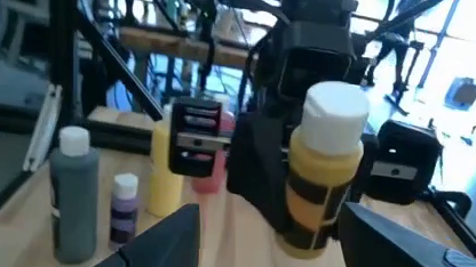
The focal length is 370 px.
In my own camera frame, to point at the white cap at (338, 103) I have to go up.
For the fingertips to be even with the yellow bottle at (167, 183), the arm must advance 386 millimeters.
For the fingers to line up with the yellow bottle at (167, 183), the hand should shift 118 millimeters to the left.
Only counting the approach direction, the white cap at (338, 103) is forward of the fingertip plane by 52 millimeters.
